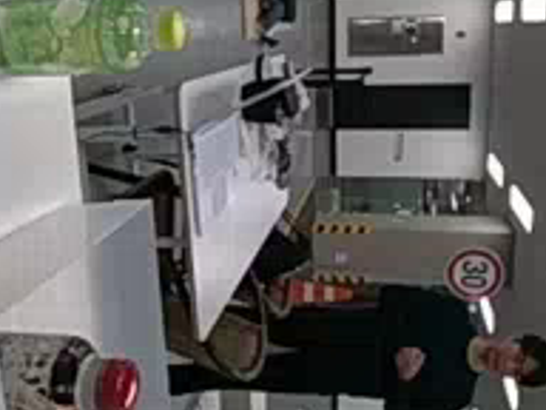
1. What's the range from the camera to the spot at column 231, row 331? Report lengths in feet. Reply in plain English.
The spot at column 231, row 331 sits about 6.1 ft away.
2. So how far away from us is the spot at column 217, row 226 in this picture? Report lengths in feet. Reply in plain English.
The camera is 5.0 ft from the spot at column 217, row 226.
3. Tell me the distance from the viewpoint to the spot at column 433, row 186. Report lengths in feet. Reply in plain English.
I'd say 32.1 ft.
4. Between the spot at column 467, row 203 and the spot at column 61, row 249, what's closest to the camera? Reply in plain English.
The spot at column 61, row 249 is the nearer one.
